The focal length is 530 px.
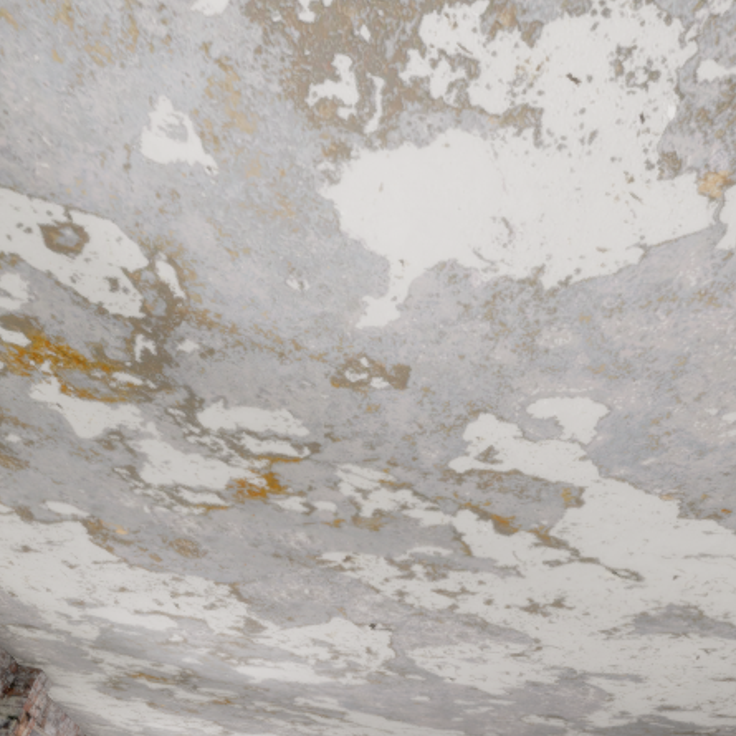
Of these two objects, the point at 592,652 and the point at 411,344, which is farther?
the point at 592,652

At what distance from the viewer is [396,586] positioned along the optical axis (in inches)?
114

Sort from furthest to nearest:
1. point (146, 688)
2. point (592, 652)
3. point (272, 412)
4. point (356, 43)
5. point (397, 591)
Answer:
1. point (146, 688)
2. point (592, 652)
3. point (397, 591)
4. point (272, 412)
5. point (356, 43)

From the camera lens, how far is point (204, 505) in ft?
7.98

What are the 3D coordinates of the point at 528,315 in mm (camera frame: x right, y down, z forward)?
(445, -145, 1490)

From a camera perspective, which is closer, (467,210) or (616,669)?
(467,210)

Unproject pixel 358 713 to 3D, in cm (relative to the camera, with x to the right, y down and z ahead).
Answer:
(-11, 351, 524)

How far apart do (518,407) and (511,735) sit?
16.8 ft

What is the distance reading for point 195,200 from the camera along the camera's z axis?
1.32 metres

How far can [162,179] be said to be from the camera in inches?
50.8

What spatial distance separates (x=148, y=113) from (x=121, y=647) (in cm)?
454

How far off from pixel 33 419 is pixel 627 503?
2379 mm

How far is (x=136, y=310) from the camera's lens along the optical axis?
1.60 m

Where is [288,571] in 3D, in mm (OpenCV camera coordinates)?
(-443, 1129, 2884)

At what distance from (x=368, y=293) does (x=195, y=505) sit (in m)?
1.51

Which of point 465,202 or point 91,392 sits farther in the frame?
point 91,392

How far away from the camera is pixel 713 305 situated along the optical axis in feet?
4.65

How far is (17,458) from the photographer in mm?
2283

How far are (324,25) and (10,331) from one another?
4.56 ft

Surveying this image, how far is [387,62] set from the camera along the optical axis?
1074 millimetres

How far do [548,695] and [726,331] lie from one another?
3.83m

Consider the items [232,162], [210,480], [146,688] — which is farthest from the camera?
[146,688]

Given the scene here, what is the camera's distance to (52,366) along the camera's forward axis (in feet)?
5.97
